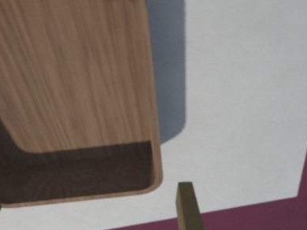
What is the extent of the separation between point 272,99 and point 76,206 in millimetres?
245

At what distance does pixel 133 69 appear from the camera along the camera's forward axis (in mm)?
214

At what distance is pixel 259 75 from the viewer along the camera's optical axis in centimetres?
23.0

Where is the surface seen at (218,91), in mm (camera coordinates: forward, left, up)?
(237, -55, 20)

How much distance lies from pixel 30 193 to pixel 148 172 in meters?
0.109

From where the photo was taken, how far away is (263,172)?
31.1 centimetres

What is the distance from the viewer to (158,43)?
0.206 meters

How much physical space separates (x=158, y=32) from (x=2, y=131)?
0.531ft

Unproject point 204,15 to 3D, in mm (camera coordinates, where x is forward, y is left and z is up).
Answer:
(196, -35, 69)

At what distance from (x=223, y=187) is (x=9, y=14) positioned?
0.273 m

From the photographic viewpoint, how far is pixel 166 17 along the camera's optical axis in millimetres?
195

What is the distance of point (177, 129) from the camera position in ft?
0.854

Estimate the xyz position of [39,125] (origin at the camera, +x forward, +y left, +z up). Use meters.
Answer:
(0.242, 0.101, -0.009)

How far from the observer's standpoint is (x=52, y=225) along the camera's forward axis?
0.350 m

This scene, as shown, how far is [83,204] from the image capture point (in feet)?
1.069

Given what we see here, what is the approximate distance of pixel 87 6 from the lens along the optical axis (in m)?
0.183
